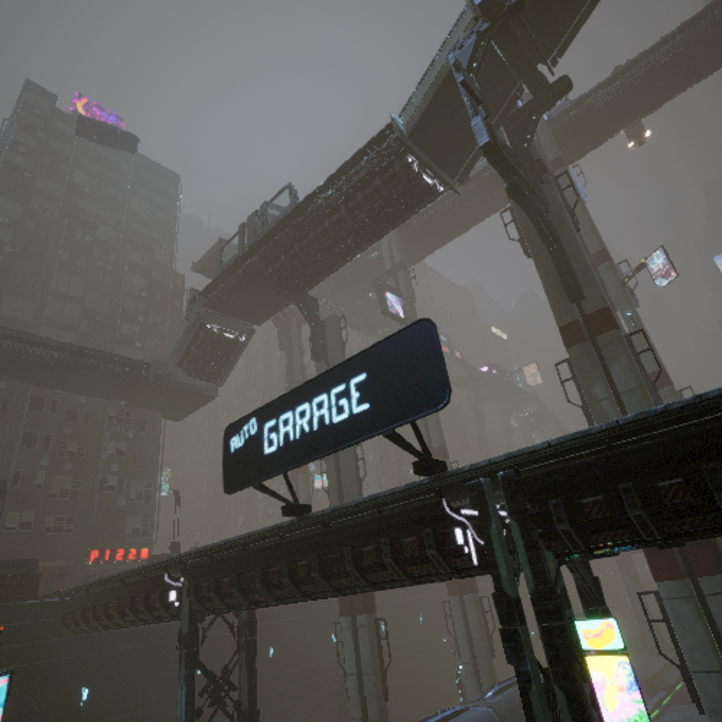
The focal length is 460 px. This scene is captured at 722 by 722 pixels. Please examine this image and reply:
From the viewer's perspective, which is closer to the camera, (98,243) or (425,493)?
(425,493)

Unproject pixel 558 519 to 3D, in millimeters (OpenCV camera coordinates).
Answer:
(3846, 3059, 9106)

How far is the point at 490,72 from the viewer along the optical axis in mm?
22667

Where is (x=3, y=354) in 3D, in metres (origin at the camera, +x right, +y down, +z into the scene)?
(-22.56, -0.47, 29.15)

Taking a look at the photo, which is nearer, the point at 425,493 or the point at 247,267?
the point at 425,493

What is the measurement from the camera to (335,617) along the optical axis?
38.2 meters

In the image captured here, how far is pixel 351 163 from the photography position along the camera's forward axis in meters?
24.0

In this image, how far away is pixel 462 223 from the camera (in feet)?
150

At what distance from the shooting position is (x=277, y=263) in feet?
93.8

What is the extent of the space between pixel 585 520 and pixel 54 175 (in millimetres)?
57163

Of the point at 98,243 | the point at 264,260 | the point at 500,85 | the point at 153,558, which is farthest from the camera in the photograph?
the point at 98,243

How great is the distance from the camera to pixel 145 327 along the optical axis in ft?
154

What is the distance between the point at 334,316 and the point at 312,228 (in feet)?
22.7

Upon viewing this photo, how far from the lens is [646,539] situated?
8.44 meters

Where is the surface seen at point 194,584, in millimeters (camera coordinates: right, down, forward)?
(-6055, 8078, 17050)

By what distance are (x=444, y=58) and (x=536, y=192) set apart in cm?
826

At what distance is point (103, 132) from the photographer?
3604cm

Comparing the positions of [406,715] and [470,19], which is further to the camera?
[406,715]

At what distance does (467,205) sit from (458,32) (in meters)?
22.6

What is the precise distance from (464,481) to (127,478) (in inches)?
1463

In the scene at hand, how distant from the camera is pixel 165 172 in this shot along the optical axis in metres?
59.3

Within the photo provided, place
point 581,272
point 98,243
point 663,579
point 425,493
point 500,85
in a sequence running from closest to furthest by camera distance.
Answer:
point 425,493, point 663,579, point 581,272, point 500,85, point 98,243

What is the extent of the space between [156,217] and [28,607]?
1728 inches
